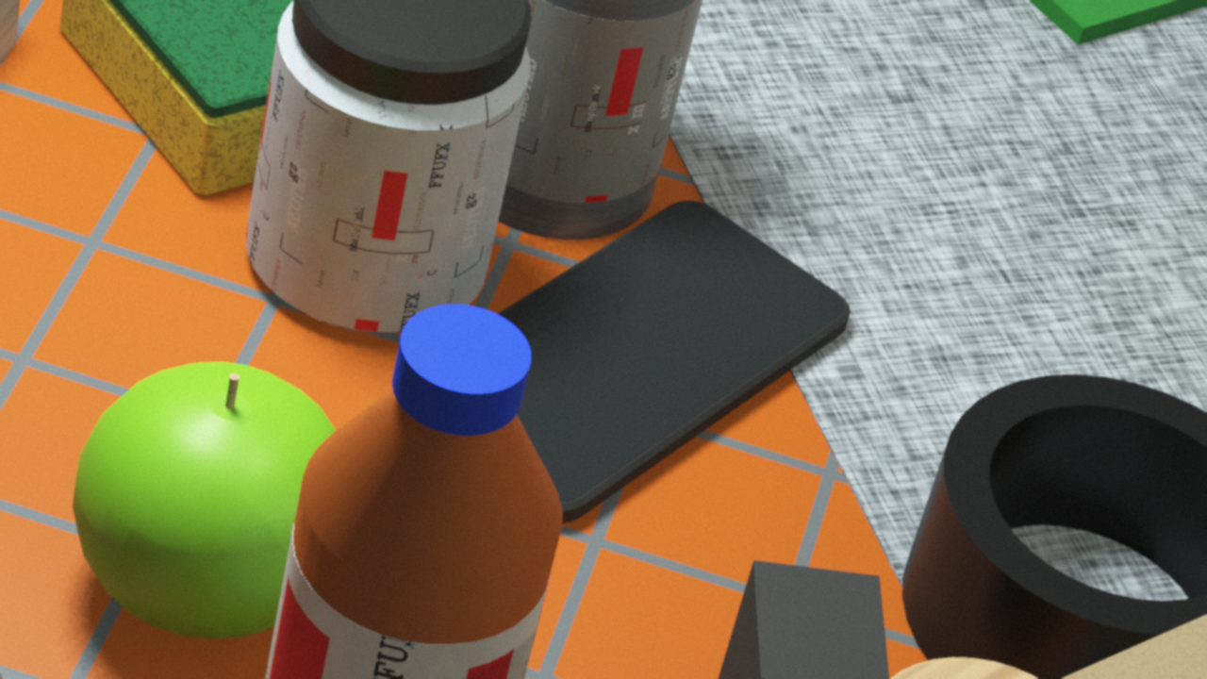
### Is the bottle @ column 424, row 520 or the jar @ column 386, row 155 the nearer one?
bottle

### Camera-to-spot at pixel column 1050, row 364 range in centimeters?
111.4

### Please tell me the depth of the phone @ column 659, row 345 as seen from the camera. Answer in centimeters.
107.4

### How far is the spot at pixel column 67, row 24 from where the picture was taken in centimeters?
113.9

### the spot at pixel column 678, row 209 vs the spot at pixel column 309, row 447, which is further away
spot at pixel column 678, row 209

### From this vantage point, how far off is the spot at pixel column 654, row 304 in centimeters?
108.7

### What distance is the spot at pixel column 341, row 416 from the camera at in centimeters?
103.9

### How far off is the spot at pixel column 890, row 608 from whoever took this picture in centimeters?
102.2

